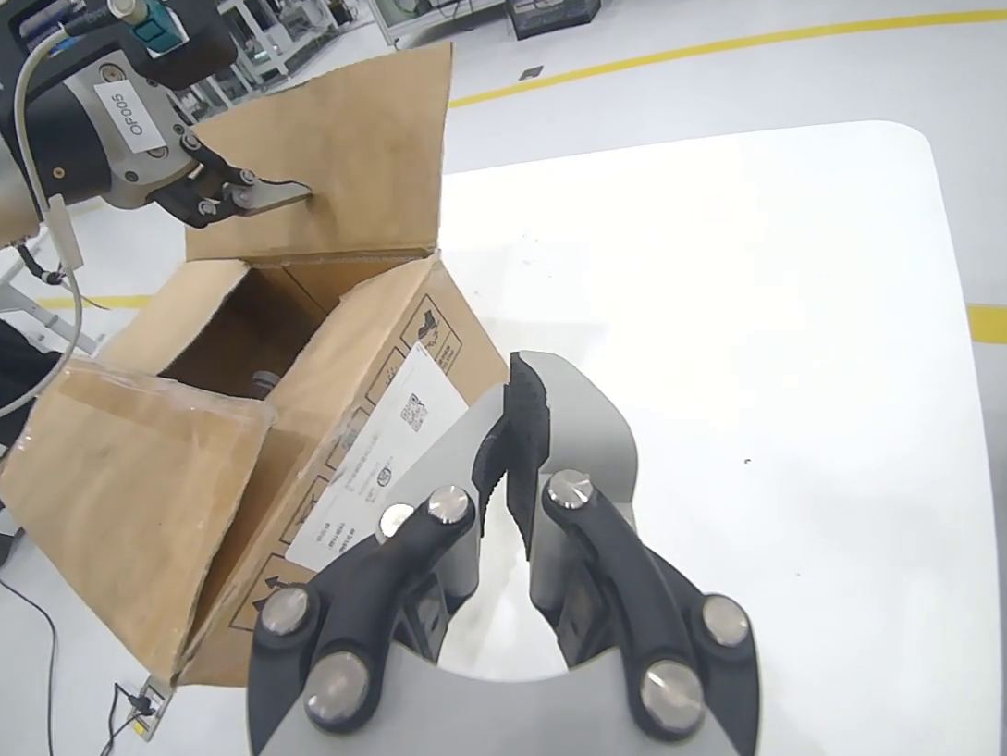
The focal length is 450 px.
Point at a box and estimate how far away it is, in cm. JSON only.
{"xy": [167, 490], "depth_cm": 21.9}
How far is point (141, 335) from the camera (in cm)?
34.6
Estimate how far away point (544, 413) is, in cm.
10.5
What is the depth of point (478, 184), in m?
0.599
